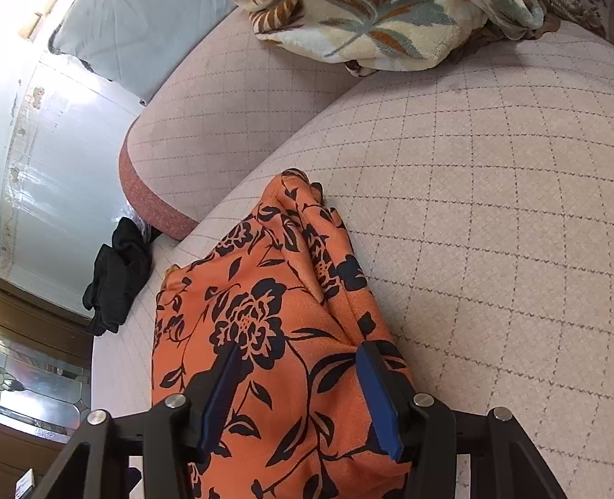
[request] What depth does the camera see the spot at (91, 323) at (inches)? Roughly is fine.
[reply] 25 in or so.
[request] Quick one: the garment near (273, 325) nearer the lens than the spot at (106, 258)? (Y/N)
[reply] Y
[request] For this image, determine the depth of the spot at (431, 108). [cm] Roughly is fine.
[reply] 22 cm from the camera.
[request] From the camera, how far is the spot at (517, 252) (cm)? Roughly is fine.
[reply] About 13 cm.
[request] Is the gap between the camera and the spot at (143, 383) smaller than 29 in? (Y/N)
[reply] Y
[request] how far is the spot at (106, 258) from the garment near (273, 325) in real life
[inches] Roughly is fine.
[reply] Close to 20 in.
